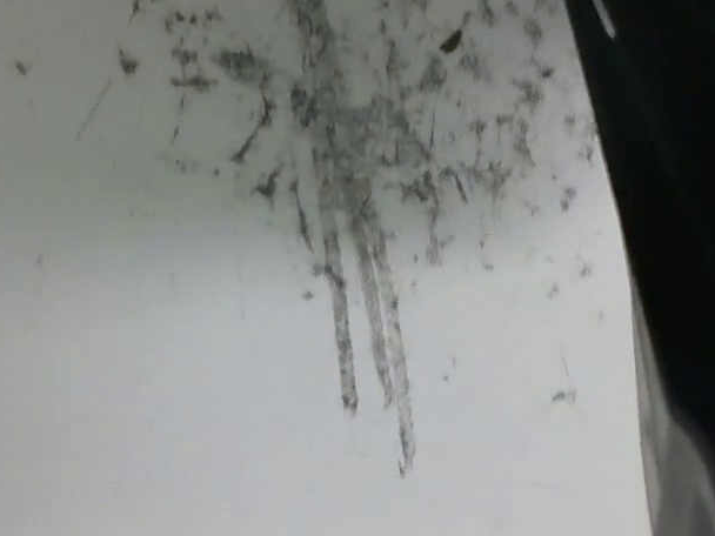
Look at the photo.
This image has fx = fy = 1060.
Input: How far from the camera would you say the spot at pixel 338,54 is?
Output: 0.293m
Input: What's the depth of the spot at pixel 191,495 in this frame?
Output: 0.286m
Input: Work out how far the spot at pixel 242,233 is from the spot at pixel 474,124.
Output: 0.071m
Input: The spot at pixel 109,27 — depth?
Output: 0.285m
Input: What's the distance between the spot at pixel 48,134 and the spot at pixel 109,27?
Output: 0.034m
